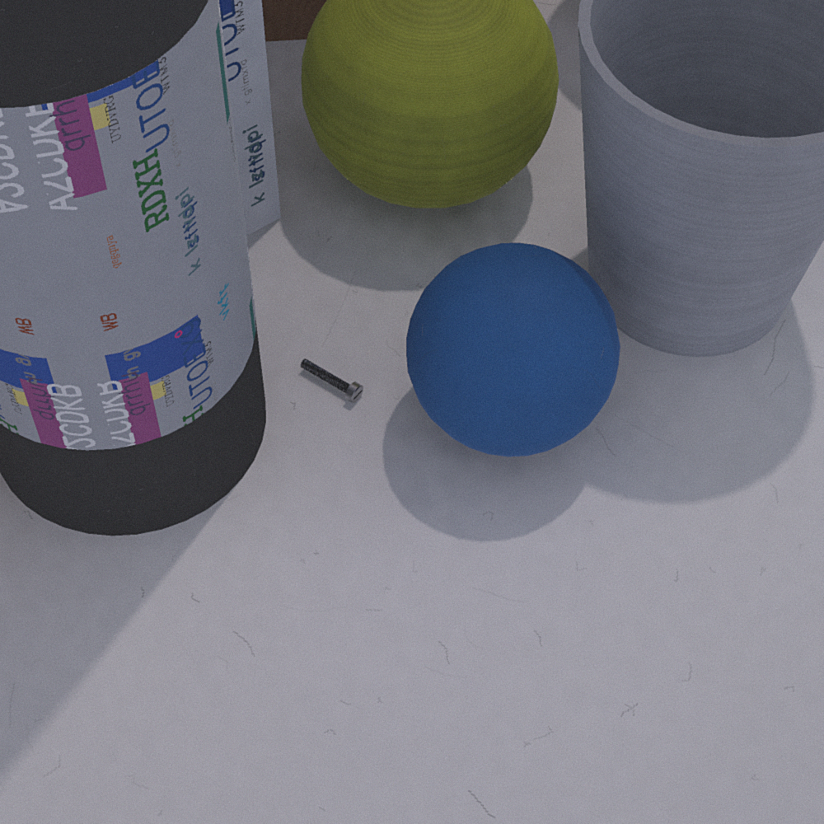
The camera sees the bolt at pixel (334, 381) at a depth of 16.6 inches.
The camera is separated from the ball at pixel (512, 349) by 14.5 inches.
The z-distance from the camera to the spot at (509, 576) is 15.3 inches.
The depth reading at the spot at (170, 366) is 13.7 inches.
